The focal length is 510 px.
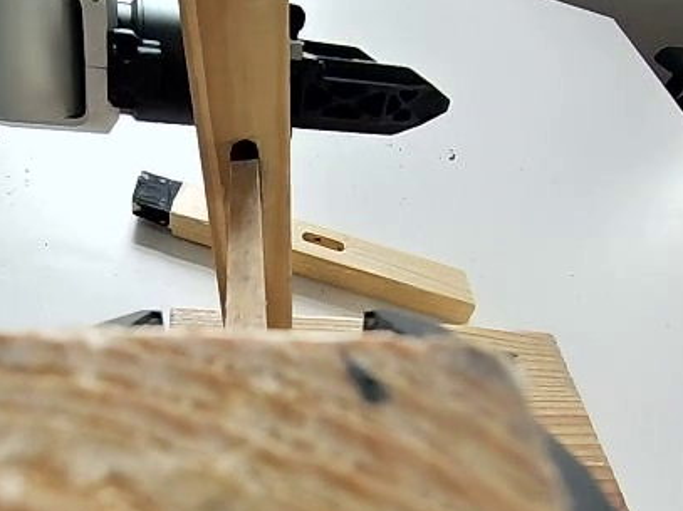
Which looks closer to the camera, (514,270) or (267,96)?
(267,96)

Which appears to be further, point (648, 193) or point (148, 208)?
point (648, 193)

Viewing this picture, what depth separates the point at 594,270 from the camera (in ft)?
1.506

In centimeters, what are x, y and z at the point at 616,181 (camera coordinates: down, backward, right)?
(-7.3, -56.7, 27.6)

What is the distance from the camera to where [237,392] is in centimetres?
5.5

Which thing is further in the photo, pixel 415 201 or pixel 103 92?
pixel 415 201

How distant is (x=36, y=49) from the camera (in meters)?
0.178

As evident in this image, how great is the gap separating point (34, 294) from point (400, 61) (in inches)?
18.18

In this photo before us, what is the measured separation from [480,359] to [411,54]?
1.965 ft

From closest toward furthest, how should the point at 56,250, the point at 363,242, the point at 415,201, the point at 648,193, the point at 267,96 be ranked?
the point at 267,96 → the point at 56,250 → the point at 363,242 → the point at 415,201 → the point at 648,193

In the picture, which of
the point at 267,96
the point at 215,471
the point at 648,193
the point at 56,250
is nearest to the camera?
the point at 215,471

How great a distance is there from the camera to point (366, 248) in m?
0.356

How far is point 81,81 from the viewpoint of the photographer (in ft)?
0.634

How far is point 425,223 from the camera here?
16.81 inches

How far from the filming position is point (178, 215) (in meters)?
0.322

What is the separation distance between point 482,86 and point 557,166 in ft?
0.433

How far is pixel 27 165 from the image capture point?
33.1 cm

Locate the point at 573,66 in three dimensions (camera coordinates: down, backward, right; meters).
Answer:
(-0.243, -0.729, 0.296)

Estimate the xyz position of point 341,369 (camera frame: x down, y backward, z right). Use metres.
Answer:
(0.014, -0.060, 0.000)

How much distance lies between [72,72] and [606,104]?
65.7 centimetres

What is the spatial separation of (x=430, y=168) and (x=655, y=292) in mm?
214

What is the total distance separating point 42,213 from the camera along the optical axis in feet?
1.016

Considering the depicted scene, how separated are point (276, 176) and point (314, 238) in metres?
0.190
